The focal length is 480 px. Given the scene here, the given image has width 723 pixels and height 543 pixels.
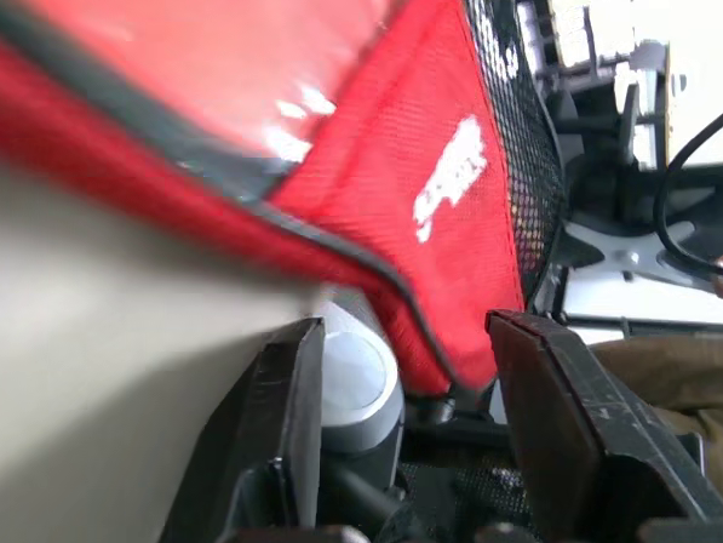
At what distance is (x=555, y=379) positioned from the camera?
0.244 feet

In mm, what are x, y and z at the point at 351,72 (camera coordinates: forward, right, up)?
(100, -2, 41)

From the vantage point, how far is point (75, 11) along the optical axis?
0.223 ft

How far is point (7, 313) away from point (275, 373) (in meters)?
0.04

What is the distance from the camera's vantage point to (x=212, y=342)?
9.0cm

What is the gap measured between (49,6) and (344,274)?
6.7 centimetres

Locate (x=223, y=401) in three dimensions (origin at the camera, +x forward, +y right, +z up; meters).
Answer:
(0.077, -0.022, -0.021)

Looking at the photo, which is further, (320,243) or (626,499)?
(320,243)

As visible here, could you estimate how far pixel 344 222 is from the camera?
0.10 metres

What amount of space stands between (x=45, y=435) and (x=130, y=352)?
1.6 cm

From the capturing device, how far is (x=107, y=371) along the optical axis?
76mm

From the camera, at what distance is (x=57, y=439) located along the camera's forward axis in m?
0.07

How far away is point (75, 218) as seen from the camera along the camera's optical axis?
0.07 metres

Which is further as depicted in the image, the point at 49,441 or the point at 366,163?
the point at 366,163

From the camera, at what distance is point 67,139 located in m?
0.07

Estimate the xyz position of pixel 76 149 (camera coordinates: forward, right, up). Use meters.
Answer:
(0.069, -0.041, 0.018)

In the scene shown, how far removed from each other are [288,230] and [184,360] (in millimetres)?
30

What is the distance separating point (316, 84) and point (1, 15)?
49 millimetres

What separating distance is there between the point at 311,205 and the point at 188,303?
0.03m

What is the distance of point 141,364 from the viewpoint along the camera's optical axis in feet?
0.26

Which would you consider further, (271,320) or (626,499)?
(271,320)
